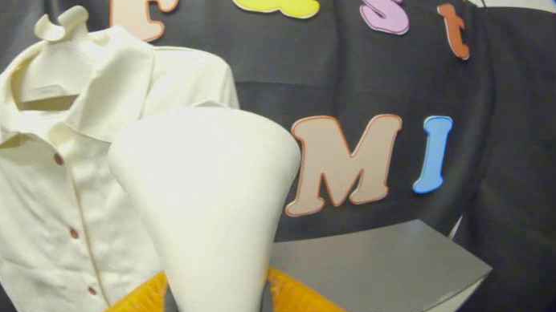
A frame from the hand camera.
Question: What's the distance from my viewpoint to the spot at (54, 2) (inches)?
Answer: 13.8 in

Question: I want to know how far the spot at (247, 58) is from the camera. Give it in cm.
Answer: 51.7 cm

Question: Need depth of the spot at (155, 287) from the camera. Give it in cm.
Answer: 9.6 cm

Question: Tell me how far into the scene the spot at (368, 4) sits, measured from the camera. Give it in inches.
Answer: 21.9 in

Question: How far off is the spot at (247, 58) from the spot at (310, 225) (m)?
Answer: 0.503 m

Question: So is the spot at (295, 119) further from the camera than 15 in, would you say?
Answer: yes

